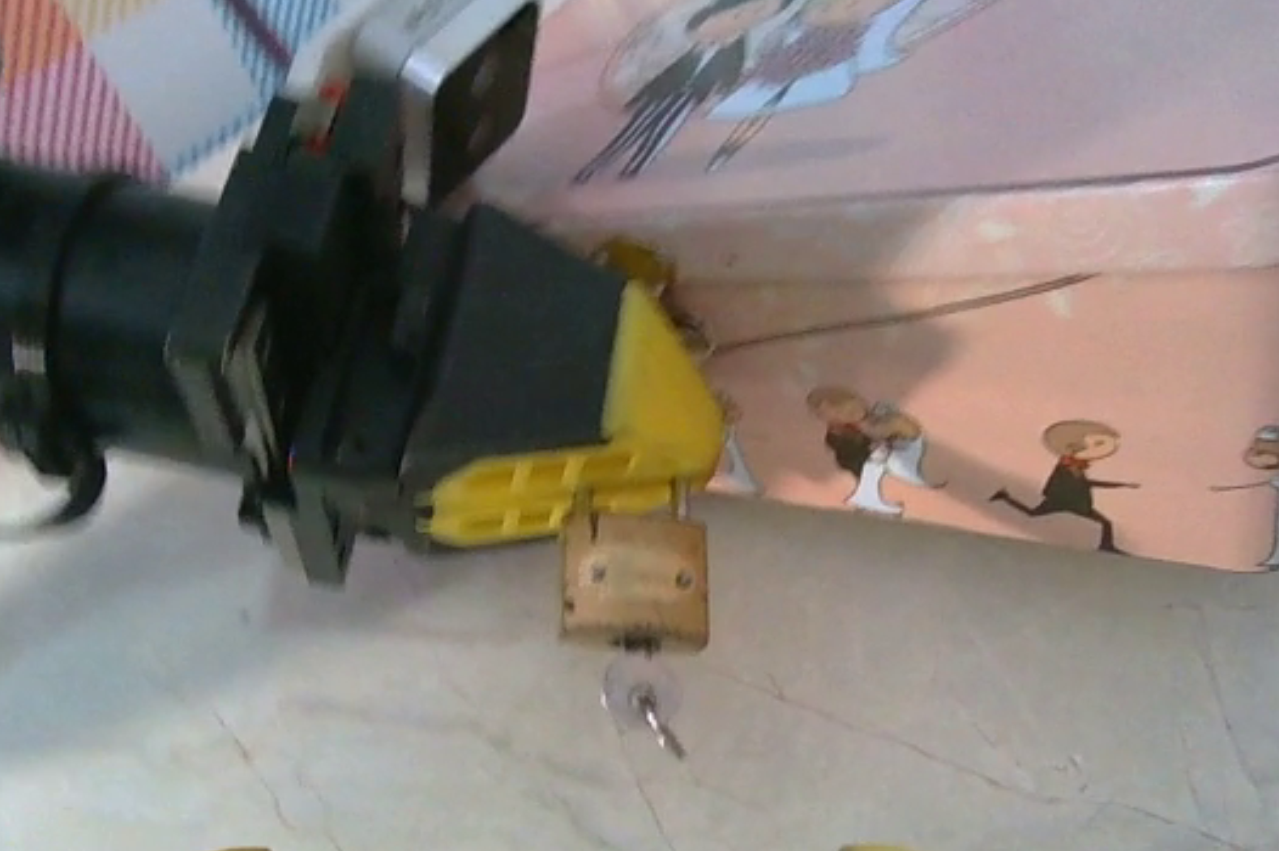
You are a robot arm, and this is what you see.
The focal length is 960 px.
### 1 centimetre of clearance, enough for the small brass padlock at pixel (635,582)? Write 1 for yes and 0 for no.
0

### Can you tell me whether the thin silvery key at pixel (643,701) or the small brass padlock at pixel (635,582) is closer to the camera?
small brass padlock

